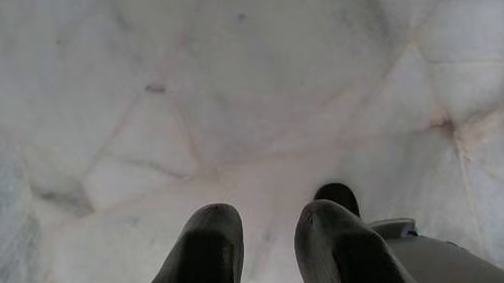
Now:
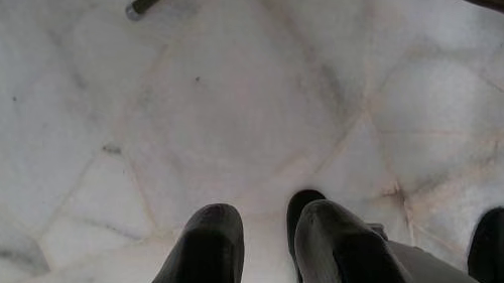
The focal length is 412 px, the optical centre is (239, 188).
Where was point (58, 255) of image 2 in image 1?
[102, 195]
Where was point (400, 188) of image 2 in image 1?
[449, 119]
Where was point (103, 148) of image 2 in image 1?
[146, 88]
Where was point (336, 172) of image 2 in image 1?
[383, 104]
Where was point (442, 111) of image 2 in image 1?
[491, 39]
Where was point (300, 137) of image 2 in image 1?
[346, 70]
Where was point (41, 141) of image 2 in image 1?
[85, 83]
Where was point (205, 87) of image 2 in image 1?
[249, 23]
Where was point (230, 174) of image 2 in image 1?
[275, 109]
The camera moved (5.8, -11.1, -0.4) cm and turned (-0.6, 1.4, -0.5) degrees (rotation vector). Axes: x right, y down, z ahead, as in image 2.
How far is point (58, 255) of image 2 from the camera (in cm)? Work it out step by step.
Match in image 1: (102, 195)
Lens distortion: small
Without the rotation = (102, 195) rotated by (0.6, -1.4, 0.5) degrees = (91, 189)
Parallax in y = 189 - 255 = -66 px
Pixels from centre = 189 - 188 = 1 px
Depth = (focal length × move down - pixels from centre × move ahead) / parallax = (412 × (-11.1) - 1 × (-0.4)) / (-66) = (-4573.2 - (-0.4)) / (-66) = -4572.8 / (-66) = 69.3 cm
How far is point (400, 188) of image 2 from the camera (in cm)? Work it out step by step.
Match in image 1: (449, 119)
Lens distortion: small
Without the rotation = (449, 119) rotated by (0.6, -1.4, 0.5) degrees = (437, 117)
Parallax in y = 117 - 188 = -71 px
Pixels from centre = 117 - 188 = -71 px
Depth = (focal length × move down - pixels from centre × move ahead) / parallax = (412 × (-11.1) - (-71) × (-0.4)) / (-71) = (-4573.2 - 28.4) / (-71) = -4601.6 / (-71) = 64.8 cm
